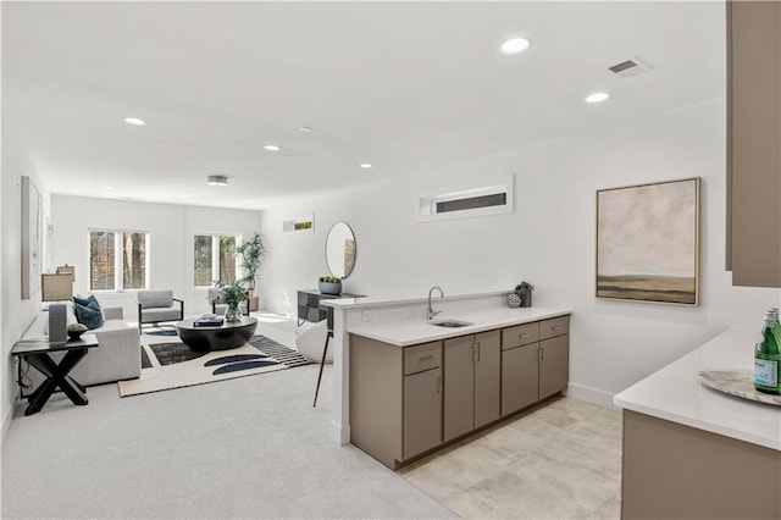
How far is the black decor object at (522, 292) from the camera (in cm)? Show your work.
Edge pixels: (524, 281), (524, 307)
Real span ≈ 27.6 cm
Span in the image = 307 − 281 = 26 px
Focal length ≈ 400 px
Depth = focal length × real span ÷ span in the image = 400 × 27.6 ÷ 26 = 424.6 cm
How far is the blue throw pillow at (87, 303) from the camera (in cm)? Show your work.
Edge pixels: (74, 303), (98, 301)
Real span ≈ 31.5 cm
Span in the image = √((98 − 74)² + (303 − 301)²) = 24 px
Depth = focal length × real span ÷ span in the image = 400 × 31.5 ÷ 24 = 525.0 cm
